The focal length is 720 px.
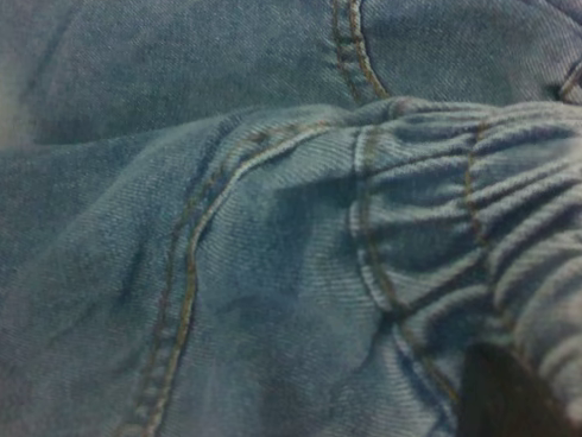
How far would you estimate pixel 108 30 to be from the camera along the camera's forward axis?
0.286 m

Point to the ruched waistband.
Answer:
(507, 208)

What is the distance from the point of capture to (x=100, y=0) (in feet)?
0.960

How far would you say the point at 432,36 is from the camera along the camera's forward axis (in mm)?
250

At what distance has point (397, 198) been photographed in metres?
0.176

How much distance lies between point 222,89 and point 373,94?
55mm

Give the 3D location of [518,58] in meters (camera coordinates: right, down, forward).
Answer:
(0.073, -0.052, 0.238)

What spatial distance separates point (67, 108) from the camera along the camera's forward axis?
0.950 ft

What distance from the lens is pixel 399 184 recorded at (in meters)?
0.176

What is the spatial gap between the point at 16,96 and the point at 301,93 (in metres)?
0.132

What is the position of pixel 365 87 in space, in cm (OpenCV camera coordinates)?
(2.6, -4.7, 25.8)

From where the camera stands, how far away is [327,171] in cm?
18.5

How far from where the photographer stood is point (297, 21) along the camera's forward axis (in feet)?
0.861

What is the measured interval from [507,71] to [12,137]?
8.15 inches

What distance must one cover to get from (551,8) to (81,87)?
0.175 m
